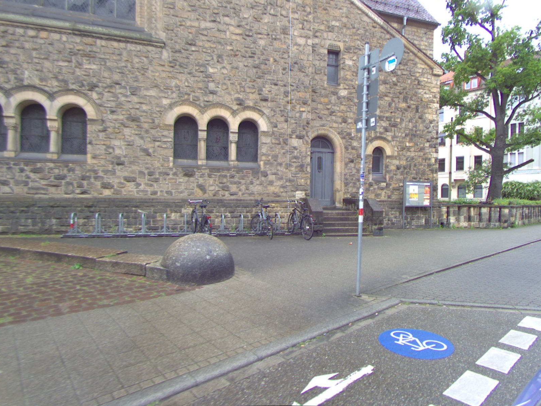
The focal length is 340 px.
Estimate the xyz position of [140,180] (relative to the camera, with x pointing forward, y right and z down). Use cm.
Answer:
(1062, -404, -66)

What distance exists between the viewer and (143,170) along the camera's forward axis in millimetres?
10609

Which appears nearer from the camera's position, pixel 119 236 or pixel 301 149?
pixel 119 236

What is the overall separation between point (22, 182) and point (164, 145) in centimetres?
396

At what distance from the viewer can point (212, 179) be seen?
36.6 feet

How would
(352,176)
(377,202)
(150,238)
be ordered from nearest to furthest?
(150,238) < (377,202) < (352,176)

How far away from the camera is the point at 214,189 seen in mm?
11159

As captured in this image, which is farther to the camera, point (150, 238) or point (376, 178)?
point (376, 178)

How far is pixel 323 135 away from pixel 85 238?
29.7ft

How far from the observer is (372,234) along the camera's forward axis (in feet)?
37.1

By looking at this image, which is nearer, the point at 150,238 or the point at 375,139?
the point at 150,238

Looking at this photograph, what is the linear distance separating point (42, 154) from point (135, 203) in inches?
118

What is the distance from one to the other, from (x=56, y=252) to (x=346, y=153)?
1043 centimetres

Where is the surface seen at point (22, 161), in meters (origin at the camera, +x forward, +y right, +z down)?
(9.83, -7.02, -1.12)

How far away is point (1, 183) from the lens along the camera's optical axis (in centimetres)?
967

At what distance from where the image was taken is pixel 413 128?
14204 millimetres

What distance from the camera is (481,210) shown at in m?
15.1

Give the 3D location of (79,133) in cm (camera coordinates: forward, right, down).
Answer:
(1050, -584, -206)

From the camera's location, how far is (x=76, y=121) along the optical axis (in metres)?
10.5

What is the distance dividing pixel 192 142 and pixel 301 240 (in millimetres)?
4858

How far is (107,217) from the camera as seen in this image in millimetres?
10259

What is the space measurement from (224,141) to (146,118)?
254 cm

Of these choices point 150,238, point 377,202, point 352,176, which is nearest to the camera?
point 150,238
